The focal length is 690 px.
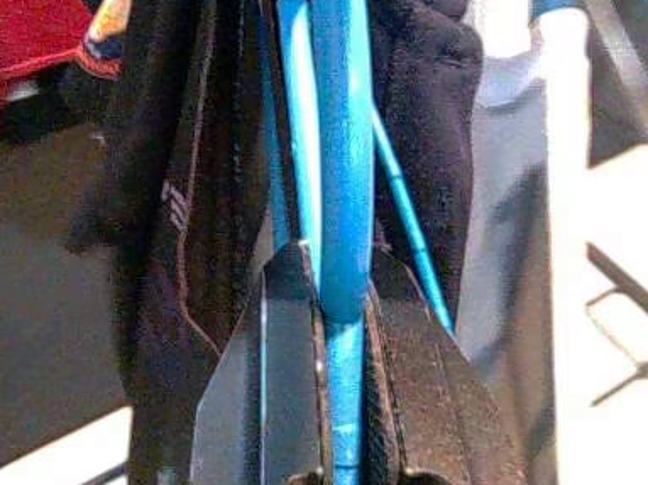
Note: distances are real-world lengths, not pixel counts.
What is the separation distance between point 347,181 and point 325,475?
31 mm

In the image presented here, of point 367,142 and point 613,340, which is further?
point 613,340

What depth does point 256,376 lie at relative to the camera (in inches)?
2.97

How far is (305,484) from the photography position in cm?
6.7

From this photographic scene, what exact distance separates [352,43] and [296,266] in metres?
0.029

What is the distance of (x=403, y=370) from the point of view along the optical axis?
7.6cm

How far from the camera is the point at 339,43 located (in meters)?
0.074

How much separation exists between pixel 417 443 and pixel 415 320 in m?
0.017

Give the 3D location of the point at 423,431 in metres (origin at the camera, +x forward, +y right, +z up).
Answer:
(0.071, 0.010, -0.019)

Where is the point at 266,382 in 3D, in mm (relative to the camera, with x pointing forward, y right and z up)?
(74, -6, -15)

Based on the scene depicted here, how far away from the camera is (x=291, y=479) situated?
6.7 centimetres

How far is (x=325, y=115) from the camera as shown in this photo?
0.076 m

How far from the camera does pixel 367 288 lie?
82 millimetres

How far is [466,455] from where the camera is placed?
70 mm

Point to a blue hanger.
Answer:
(337, 78)

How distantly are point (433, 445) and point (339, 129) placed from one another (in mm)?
34
